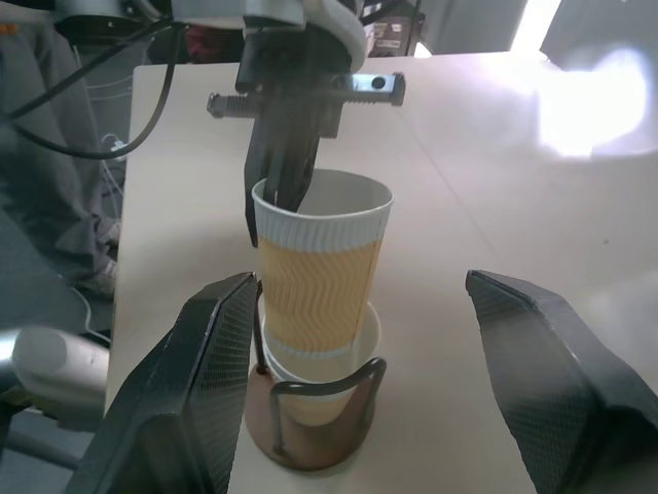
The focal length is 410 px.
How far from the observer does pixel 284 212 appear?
0.577ft

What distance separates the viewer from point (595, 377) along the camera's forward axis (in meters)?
0.060

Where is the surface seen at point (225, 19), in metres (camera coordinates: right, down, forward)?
(-0.037, -0.085, 0.151)

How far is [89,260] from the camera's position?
1.124m

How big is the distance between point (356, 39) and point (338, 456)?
10.58 inches

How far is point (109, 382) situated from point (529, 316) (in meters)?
0.335

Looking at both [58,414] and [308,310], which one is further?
[58,414]

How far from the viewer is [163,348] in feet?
0.222

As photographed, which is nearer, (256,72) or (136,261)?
(256,72)

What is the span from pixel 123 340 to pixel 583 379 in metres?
0.355

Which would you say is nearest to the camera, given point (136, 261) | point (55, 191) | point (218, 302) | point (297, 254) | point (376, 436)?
point (218, 302)

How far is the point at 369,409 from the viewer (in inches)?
12.40

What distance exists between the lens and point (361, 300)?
21.2cm

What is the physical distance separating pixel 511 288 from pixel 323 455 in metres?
0.256

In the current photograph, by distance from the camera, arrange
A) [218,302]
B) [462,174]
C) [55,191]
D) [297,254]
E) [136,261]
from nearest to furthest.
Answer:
1. [218,302]
2. [297,254]
3. [136,261]
4. [462,174]
5. [55,191]

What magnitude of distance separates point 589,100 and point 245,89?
74.2 centimetres

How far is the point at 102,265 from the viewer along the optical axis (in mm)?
1176

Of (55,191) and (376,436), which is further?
(55,191)

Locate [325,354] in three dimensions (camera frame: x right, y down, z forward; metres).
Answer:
(0.001, 0.059, 0.222)

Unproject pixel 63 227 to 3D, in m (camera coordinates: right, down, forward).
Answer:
(-0.664, -0.047, 1.025)

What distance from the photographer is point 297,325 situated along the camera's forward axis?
0.211 m

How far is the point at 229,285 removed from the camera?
0.288 feet

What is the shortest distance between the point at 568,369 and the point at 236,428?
61 millimetres
